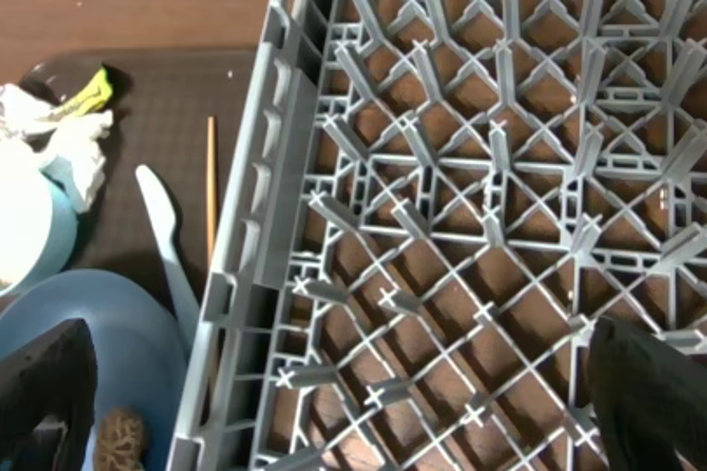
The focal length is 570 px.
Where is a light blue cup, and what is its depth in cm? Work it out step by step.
Position in the image: (7, 194)
Endpoints: (7, 168), (7, 293)
Span in pixels = 293 − 168 = 125 px
Real span ≈ 10.9 cm
Distance from the camera = focal length × real span / span in pixels = 570 × 10.9 / 125 = 49.7 cm
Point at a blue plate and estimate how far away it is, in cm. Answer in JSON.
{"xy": [135, 335], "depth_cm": 44.9}
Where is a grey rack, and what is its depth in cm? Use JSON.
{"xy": [592, 140], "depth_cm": 32.2}
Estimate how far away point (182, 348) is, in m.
0.428
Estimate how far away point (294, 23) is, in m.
0.422
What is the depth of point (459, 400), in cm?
37.1
